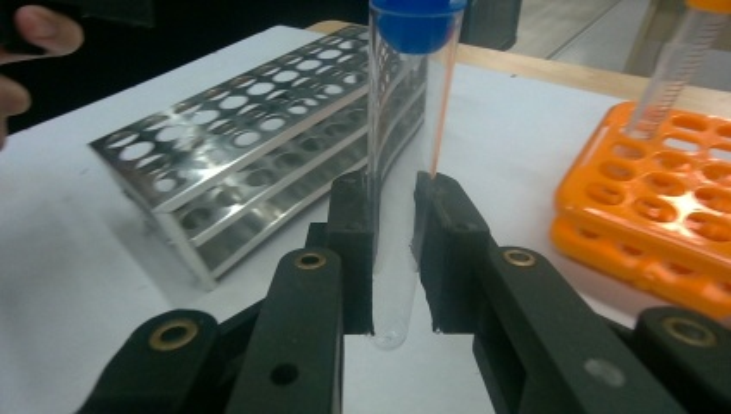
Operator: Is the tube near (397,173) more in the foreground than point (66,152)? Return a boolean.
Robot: True
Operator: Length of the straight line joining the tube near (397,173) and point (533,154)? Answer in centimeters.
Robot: Roughly 27.3 centimeters.
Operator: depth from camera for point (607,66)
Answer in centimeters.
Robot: Roughly 179.1 centimeters.
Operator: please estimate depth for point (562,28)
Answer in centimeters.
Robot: Roughly 219.0 centimeters.
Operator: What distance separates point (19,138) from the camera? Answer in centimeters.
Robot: Roughly 41.5 centimeters.
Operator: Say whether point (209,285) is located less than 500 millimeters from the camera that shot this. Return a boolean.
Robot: True
